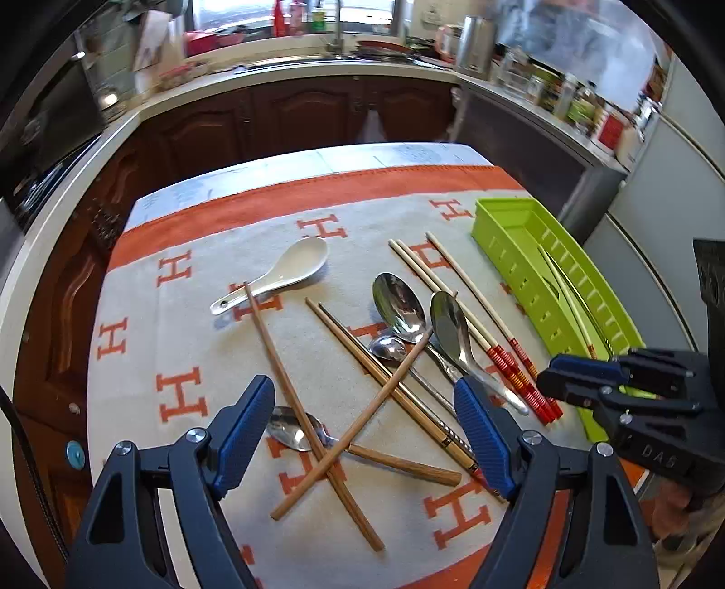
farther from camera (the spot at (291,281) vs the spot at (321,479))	the spot at (291,281)
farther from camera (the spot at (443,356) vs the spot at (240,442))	the spot at (443,356)
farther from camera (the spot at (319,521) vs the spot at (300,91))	the spot at (300,91)
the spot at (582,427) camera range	7.4 in
